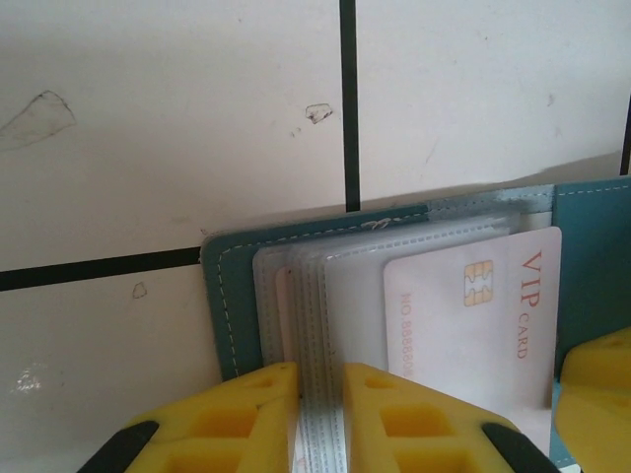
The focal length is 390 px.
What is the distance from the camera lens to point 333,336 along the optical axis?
0.090 metres

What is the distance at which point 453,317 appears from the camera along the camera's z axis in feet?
0.335

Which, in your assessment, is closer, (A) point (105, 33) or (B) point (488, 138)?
(A) point (105, 33)

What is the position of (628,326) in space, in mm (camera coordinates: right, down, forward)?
(108, 30, 132)

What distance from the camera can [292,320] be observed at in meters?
0.091

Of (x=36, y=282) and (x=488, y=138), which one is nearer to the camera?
(x=36, y=282)

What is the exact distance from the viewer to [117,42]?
2.92 inches

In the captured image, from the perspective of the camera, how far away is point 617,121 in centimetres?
12.3

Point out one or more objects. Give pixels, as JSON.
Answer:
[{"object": "clear sleeves", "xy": [317, 326]}]

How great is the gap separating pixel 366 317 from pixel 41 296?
0.070 metres

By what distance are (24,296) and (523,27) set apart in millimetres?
136

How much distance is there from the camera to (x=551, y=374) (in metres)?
0.121

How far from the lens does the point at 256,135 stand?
87mm

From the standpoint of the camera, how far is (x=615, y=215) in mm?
119

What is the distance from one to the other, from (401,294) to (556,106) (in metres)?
0.075

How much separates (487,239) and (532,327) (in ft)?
0.111

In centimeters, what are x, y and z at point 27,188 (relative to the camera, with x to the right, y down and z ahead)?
(-5.5, -1.0, 7.4)
